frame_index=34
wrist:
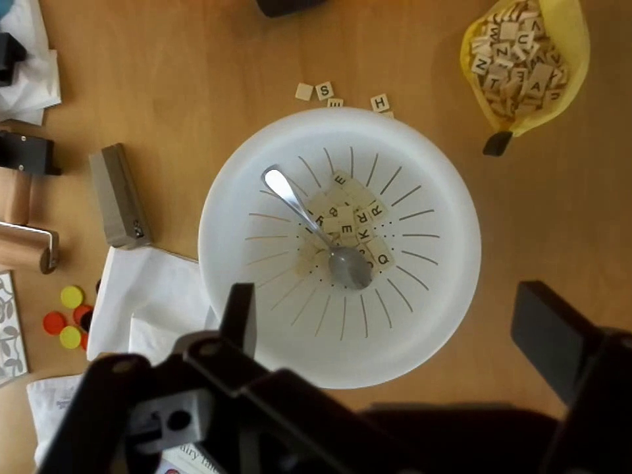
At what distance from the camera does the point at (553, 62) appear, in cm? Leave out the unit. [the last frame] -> 54.0
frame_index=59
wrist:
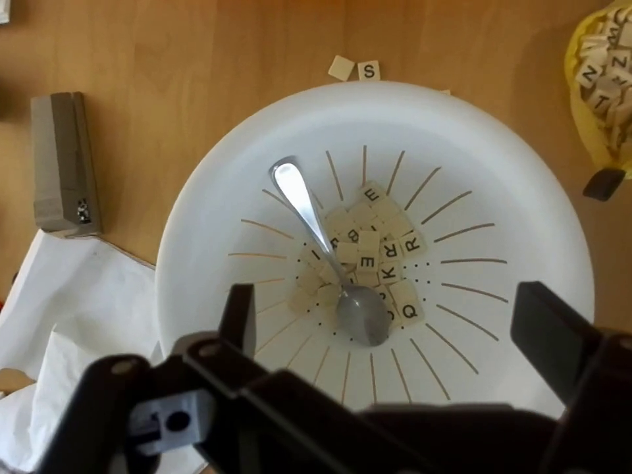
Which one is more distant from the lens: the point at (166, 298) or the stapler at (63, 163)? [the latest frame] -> stapler at (63, 163)
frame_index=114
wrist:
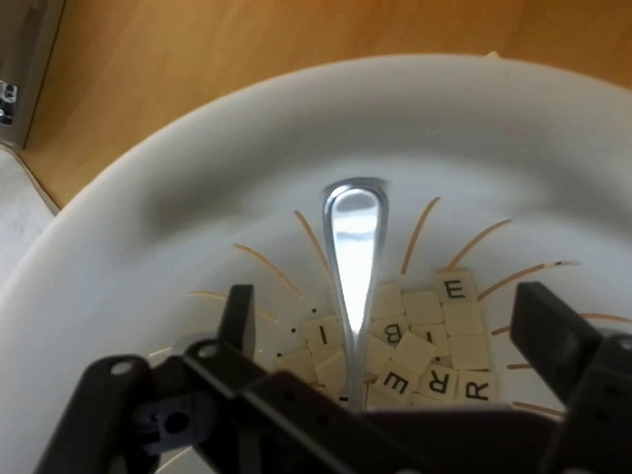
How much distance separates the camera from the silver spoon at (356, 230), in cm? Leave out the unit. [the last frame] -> 17.8
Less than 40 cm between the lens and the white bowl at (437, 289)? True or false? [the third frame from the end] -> false
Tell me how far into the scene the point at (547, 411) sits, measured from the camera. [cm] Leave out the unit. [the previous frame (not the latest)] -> 30.1
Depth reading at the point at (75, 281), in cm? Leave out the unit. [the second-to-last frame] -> 48.0
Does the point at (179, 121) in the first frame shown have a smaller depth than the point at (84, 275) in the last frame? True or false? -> false
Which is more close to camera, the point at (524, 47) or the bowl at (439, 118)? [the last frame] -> bowl at (439, 118)
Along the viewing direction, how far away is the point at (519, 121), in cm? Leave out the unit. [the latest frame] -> 13.4
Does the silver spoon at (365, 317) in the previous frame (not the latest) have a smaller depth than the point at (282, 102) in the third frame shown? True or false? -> false
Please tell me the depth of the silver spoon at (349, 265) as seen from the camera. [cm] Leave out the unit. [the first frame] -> 57.2
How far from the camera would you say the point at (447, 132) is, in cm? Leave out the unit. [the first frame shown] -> 58.0
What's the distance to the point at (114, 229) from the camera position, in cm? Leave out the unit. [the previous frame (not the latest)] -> 47.5
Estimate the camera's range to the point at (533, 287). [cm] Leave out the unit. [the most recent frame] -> 15.3
